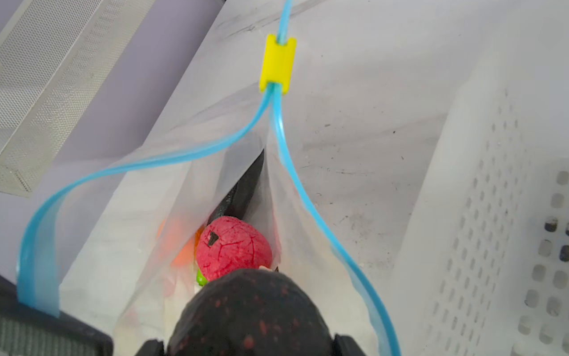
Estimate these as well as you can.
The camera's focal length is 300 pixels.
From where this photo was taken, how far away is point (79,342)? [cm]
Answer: 8.4 cm.
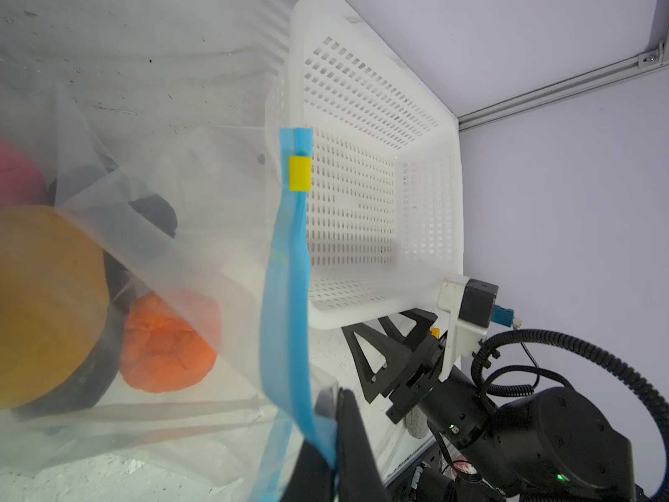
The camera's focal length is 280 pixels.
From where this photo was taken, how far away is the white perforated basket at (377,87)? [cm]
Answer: 33.1 cm.
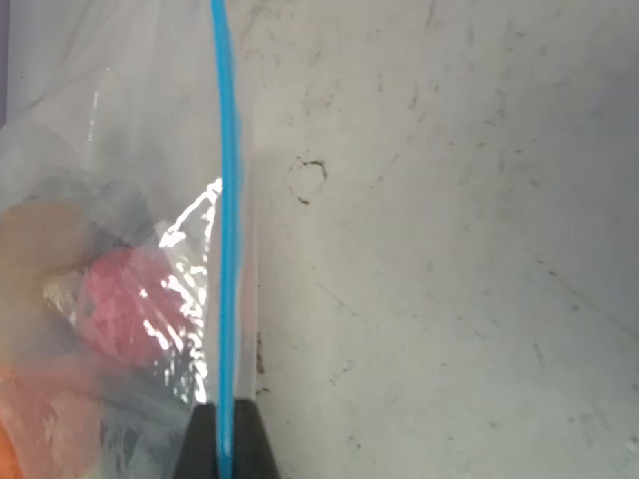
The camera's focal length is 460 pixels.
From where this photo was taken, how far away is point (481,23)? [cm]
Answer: 16.0 cm.
